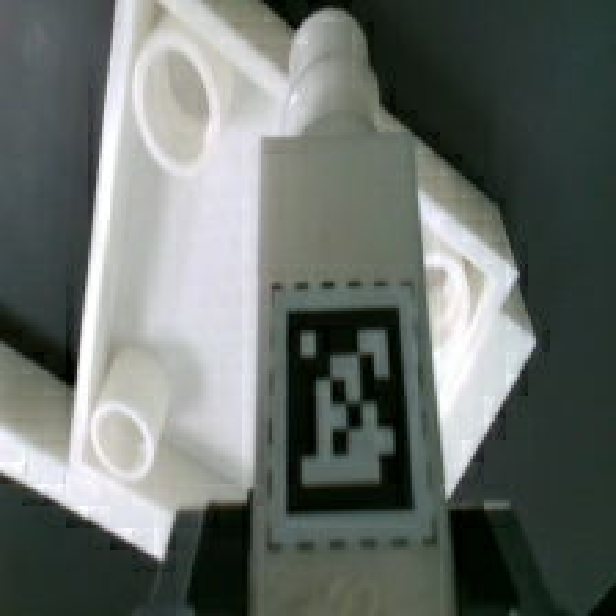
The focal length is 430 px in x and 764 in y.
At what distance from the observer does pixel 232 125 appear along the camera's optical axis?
0.193 metres

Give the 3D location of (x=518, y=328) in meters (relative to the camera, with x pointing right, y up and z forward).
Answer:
(0.090, -0.006, 0.191)

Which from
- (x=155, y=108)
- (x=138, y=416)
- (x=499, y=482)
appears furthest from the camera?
(x=499, y=482)

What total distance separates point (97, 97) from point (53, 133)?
2.5 centimetres

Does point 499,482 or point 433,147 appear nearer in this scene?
point 433,147

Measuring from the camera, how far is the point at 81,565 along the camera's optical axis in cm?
30.7

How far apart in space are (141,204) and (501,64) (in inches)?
6.51

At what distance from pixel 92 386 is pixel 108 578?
131 mm

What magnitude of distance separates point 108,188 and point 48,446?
4.08 inches

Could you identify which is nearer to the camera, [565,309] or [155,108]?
[155,108]

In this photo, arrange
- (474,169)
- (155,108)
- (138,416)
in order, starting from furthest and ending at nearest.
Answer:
1. (138,416)
2. (474,169)
3. (155,108)

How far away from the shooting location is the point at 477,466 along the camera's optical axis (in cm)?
25.7

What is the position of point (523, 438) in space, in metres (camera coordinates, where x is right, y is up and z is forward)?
(0.120, -0.043, 0.248)

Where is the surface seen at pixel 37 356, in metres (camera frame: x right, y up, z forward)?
(-0.153, -0.017, 0.242)

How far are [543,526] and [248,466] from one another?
184mm

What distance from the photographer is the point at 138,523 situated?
0.249 metres

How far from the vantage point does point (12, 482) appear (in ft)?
0.919

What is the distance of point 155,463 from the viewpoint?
25.2cm

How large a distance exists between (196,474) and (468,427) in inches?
6.12

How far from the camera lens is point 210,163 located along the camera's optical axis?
0.200 m

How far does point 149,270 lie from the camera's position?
0.724 ft

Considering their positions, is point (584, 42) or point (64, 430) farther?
point (64, 430)

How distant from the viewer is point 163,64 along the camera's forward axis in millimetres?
180
